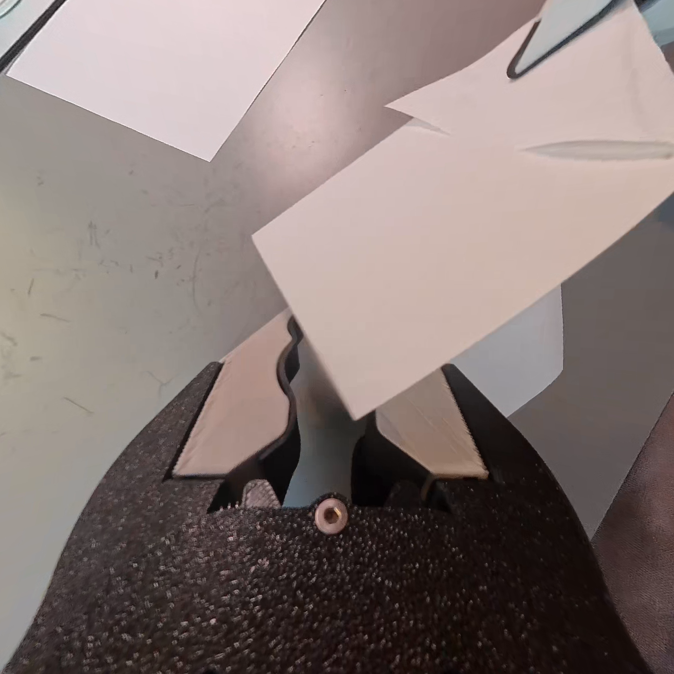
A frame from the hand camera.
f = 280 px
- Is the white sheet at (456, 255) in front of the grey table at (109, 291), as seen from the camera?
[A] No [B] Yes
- B
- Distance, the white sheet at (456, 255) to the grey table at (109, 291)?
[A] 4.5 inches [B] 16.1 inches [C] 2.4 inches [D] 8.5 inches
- D
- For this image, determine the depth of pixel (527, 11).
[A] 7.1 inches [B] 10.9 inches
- A
